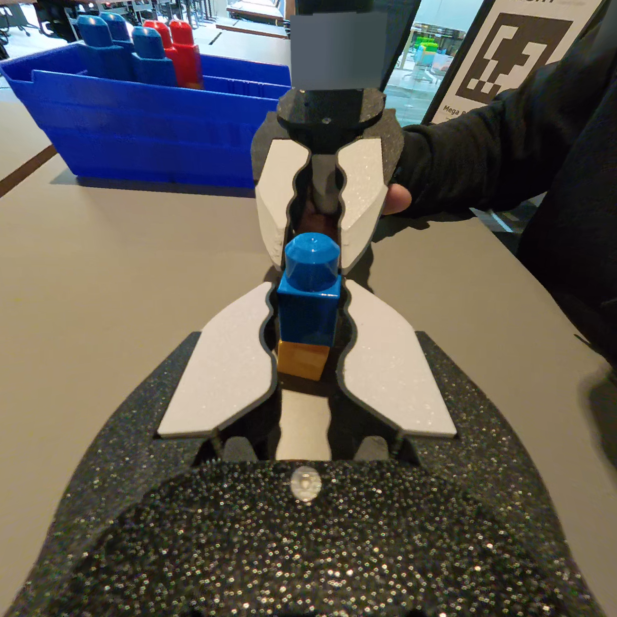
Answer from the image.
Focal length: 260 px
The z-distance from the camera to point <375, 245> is 0.301 m.
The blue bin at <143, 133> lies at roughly 0.286 m from the camera.
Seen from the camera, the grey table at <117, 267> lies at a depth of 0.234 m.
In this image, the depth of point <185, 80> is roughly 0.361 m.
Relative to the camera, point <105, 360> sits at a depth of 0.178 m.
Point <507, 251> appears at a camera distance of 0.323 m.
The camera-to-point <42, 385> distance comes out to 0.163 m.
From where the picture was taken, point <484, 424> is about 0.065 m away.
